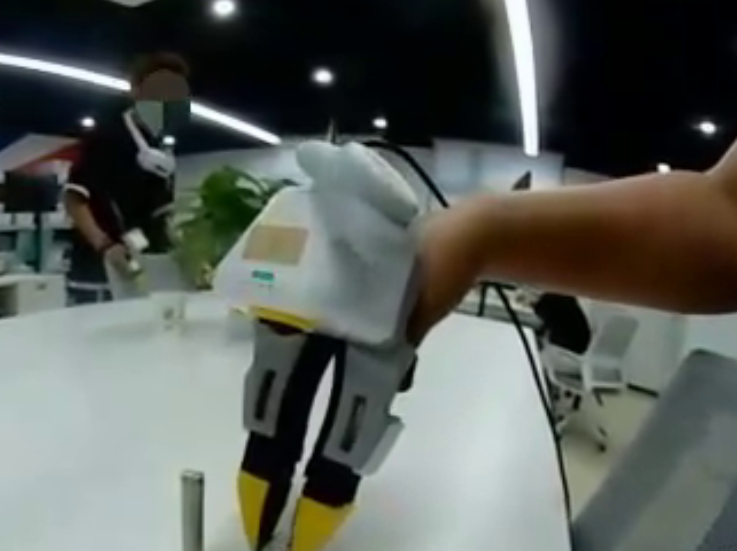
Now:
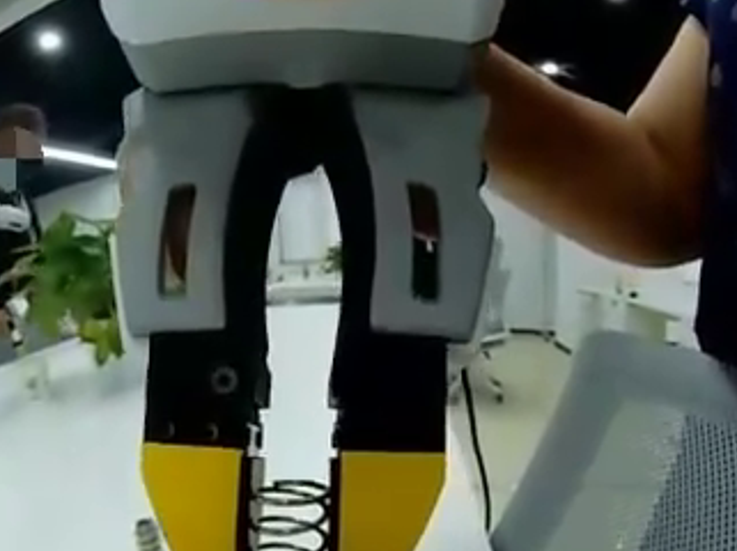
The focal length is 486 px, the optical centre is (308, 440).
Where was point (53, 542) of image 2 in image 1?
[171, 440]
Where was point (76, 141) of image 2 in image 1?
[240, 110]
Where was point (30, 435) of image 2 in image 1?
[159, 356]
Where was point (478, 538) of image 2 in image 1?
[559, 524]
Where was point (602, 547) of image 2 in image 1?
[668, 544]
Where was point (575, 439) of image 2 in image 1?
[662, 446]
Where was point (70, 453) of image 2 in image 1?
[196, 377]
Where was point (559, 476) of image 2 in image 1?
[642, 478]
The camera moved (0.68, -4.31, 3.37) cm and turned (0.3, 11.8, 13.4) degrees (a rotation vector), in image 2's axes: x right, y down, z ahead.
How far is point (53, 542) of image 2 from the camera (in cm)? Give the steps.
In image 1: (171, 440)
Lens distortion: too large to triangulate
Depth by eye ≈ 34.9 cm
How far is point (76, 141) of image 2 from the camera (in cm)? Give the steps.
In image 1: (240, 110)
Lens distortion: too large to triangulate
Depth by eye ≈ 376.5 cm
